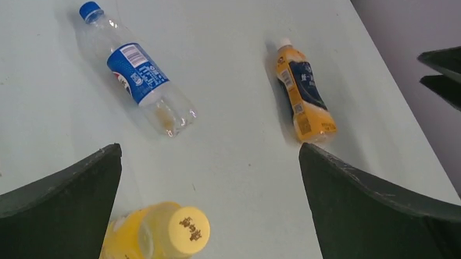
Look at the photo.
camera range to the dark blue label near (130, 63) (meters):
0.418
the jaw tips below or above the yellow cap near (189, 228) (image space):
above
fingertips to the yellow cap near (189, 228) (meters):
0.072
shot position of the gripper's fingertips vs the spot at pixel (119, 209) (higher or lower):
higher
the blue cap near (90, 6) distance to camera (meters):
0.445
